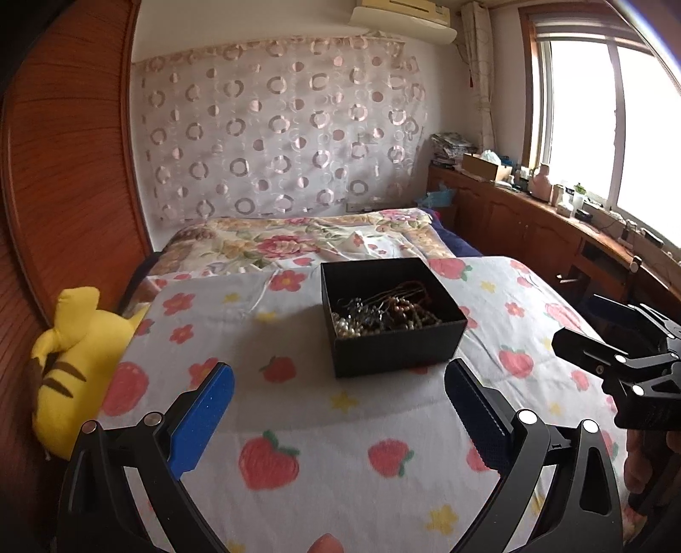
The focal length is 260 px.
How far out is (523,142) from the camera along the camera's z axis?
137.3 cm

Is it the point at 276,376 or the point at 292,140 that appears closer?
the point at 276,376

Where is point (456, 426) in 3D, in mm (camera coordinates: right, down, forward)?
(102, 120, 190)

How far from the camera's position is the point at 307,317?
31.4cm

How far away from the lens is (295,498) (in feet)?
0.47

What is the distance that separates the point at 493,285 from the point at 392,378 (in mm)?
258

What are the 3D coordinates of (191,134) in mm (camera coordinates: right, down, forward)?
(-1099, -1153, 1462)

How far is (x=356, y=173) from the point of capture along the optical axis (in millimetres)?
1963

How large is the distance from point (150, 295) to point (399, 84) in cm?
217.1

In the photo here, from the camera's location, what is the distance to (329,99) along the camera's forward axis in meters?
1.58

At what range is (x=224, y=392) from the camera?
98mm

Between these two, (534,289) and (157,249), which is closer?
(534,289)

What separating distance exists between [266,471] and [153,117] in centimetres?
226.6

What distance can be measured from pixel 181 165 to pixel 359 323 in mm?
2038

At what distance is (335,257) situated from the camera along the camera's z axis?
38.66 inches

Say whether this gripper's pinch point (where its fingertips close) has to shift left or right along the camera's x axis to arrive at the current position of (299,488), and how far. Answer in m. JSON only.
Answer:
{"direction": "left", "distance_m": 0.029}

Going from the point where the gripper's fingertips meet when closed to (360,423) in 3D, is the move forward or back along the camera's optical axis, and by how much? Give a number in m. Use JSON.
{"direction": "forward", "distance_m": 0.069}

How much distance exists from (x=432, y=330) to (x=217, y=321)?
0.25 meters

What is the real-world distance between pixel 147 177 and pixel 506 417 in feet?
7.65

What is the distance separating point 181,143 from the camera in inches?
57.95

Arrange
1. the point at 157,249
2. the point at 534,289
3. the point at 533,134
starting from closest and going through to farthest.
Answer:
1. the point at 534,289
2. the point at 533,134
3. the point at 157,249

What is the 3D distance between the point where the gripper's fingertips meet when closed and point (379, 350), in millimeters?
99

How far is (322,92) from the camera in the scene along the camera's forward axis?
1.54 metres

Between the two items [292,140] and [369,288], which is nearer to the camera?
[369,288]

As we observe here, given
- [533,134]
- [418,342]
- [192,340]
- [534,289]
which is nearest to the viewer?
[418,342]

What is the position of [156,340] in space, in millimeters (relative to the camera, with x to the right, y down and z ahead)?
(-232, 64, 269)

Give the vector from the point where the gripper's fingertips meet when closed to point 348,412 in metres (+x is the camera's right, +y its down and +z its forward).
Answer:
(0.007, 0.071, 0.079)
